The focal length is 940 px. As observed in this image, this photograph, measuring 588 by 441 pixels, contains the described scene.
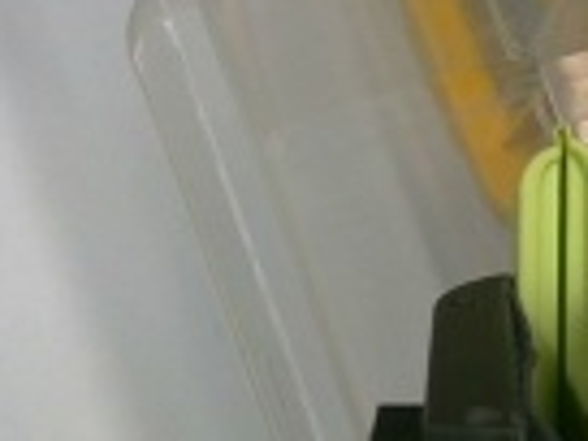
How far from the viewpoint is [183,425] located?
0.32 meters

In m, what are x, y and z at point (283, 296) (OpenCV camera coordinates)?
(-0.001, 0.011, 0.132)

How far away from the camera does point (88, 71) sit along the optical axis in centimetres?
34.8

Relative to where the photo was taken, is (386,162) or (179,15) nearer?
(179,15)

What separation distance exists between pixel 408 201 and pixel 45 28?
0.452 feet

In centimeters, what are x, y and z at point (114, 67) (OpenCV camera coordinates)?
(-5.9, -5.2, 34.8)

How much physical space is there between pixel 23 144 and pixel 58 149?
0.037 ft

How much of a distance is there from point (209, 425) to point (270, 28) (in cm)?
17.5

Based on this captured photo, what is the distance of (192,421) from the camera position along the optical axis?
31.9cm

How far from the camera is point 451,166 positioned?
33.6 centimetres

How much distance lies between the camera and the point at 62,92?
346 millimetres

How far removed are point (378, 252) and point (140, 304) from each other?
0.08 meters

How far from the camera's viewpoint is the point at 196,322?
32.7cm

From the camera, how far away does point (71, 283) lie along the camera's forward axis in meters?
0.33

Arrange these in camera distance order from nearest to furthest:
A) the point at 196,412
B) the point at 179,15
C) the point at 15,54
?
the point at 179,15, the point at 196,412, the point at 15,54

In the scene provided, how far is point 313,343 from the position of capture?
13.1 centimetres

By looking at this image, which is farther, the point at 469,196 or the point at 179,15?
the point at 469,196

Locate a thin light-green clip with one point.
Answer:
(559, 248)
